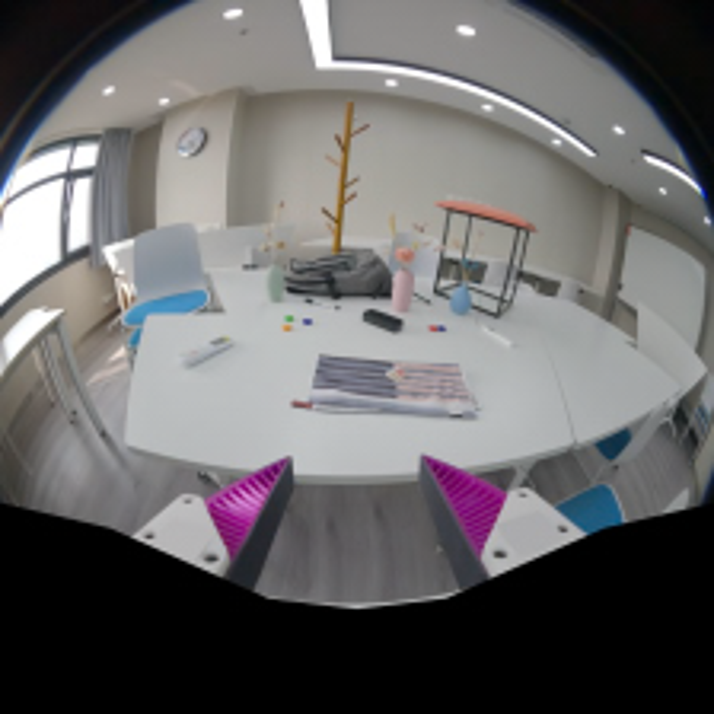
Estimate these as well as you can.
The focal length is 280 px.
In the comparison between the wooden coat stand at (345,176) and the striped towel at (390,384), the closer to the camera is the striped towel.
From where the picture was taken, pixel (384,288) is about 1.120 m away.
The striped towel at (390,384) lies at a distance from the white table at (224,409) of about 0.350 m.
Between the red-topped stool at (489,215) and the white table at (224,409), the one more in the foreground is the white table.
Along the camera's viewing axis, pixel (234,317) is 0.878 m out.
Measured from the camera, the farther of pixel (329,479) and pixel (403,145) is pixel (403,145).
In the depth comparison of pixel (444,148) and pixel (543,422), the closer one is pixel (543,422).
